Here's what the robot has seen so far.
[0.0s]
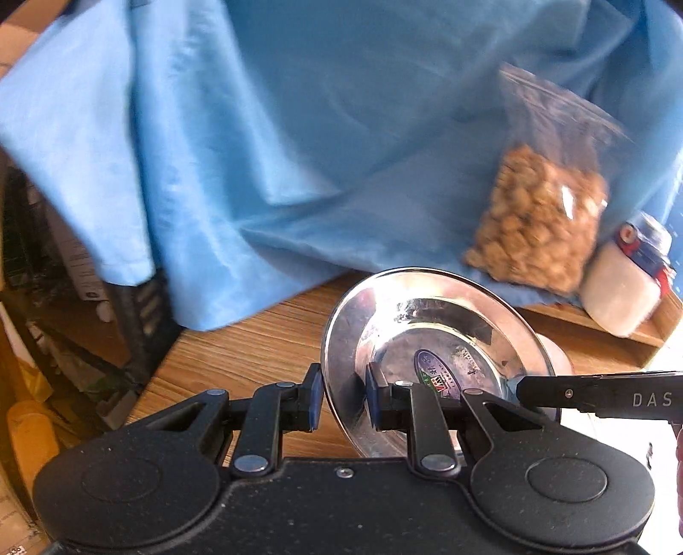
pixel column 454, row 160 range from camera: 34.6 cm.
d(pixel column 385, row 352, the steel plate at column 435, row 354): 3.2 cm.
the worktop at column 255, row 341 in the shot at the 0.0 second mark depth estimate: 30.4 cm.
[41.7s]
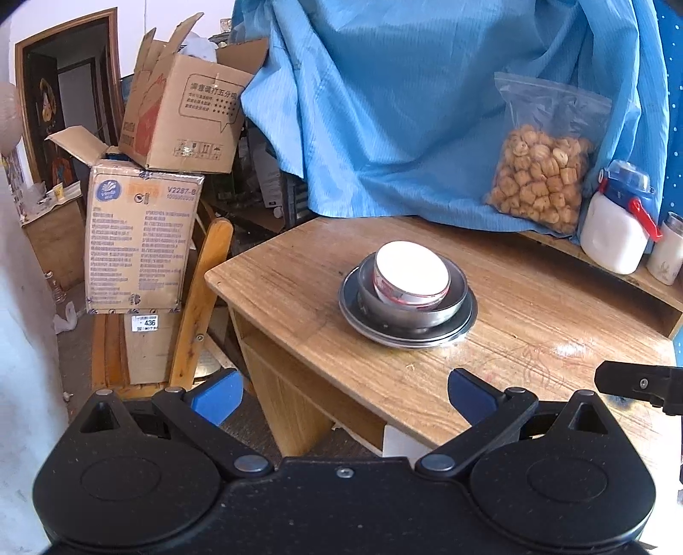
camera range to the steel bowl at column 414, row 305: 33.1 cm.
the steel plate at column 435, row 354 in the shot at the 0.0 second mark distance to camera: 18.7 cm.
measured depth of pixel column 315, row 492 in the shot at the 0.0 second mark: 5.3 cm.
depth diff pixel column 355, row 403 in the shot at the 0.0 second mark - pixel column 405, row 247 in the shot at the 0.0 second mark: -21.1 cm.
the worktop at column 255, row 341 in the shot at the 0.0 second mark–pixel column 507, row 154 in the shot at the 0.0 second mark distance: 33.9 cm.
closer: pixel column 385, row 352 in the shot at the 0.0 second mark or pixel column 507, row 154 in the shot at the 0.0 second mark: Pixel column 385, row 352 in the shot at the 0.0 second mark.
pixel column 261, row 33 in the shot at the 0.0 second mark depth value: 19.5 cm.
